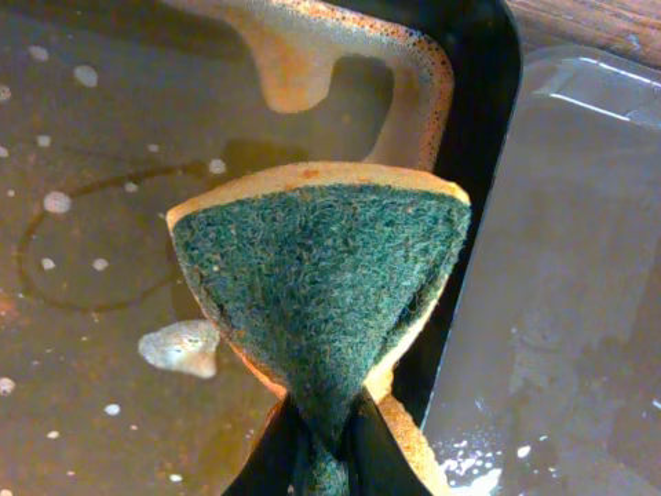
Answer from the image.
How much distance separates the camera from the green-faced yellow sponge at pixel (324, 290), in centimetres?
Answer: About 8.1 centimetres from the camera.
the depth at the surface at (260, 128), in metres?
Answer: 0.156 metres.
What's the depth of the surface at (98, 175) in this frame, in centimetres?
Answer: Around 14.9 centimetres.
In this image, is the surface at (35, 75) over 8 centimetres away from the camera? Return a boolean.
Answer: True
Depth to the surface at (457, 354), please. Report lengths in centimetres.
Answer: 18.8 centimetres from the camera.
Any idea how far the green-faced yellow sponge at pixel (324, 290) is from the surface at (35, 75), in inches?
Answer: 5.0 inches or so.
